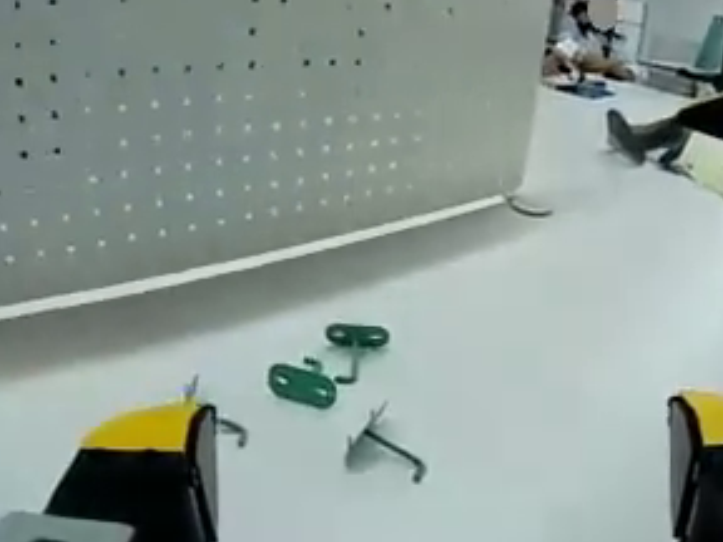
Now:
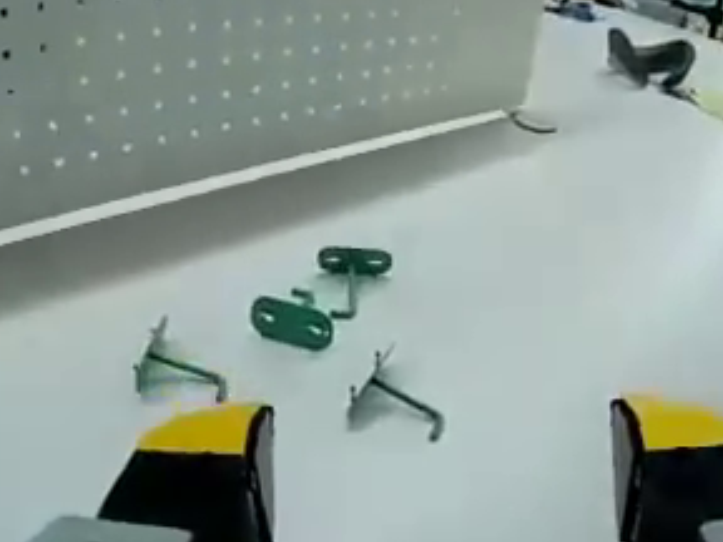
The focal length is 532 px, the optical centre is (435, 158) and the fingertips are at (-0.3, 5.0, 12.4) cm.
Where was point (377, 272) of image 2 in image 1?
[377, 345]
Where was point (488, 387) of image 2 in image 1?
[480, 439]
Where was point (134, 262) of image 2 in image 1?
[165, 331]
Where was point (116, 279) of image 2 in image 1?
[150, 345]
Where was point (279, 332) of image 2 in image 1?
[292, 393]
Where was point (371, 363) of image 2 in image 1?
[367, 417]
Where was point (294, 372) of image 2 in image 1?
[305, 425]
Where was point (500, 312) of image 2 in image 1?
[485, 379]
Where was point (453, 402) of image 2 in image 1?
[439, 452]
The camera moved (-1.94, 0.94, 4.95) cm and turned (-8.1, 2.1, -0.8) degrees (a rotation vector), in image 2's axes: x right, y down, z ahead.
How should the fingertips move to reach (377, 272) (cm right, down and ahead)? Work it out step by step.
In image 1: (377, 345)
Lens distortion: too large to triangulate
Depth by eye ≈ 31.7 cm
Right of the camera = (x - centre x) * depth / focal length = (377 - 435) * 31.7 / 532 = -3.5 cm
Down from the camera = (y - centre y) * depth / focal length = (272 - 158) * 31.7 / 532 = 6.8 cm
Offset = (right, down, depth) - fingertips = (-3.5, 6.8, 31.7) - (-0.3, 5.0, 12.4) = (-3.2, 1.8, 19.3) cm
Between the fingers? no
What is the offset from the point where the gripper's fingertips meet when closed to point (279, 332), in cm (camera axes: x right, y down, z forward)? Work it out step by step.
In image 1: (292, 393)
Lens distortion: too large to triangulate
Depth by eye ≈ 25.5 cm
Right of the camera ≈ -8.0 cm
Down from the camera ≈ 9.0 cm
Offset = (right, down, depth) - fingertips = (-8.0, 9.0, 25.5) - (-0.3, 5.0, 12.4) = (-7.7, 4.0, 13.1) cm
Between the fingers? no
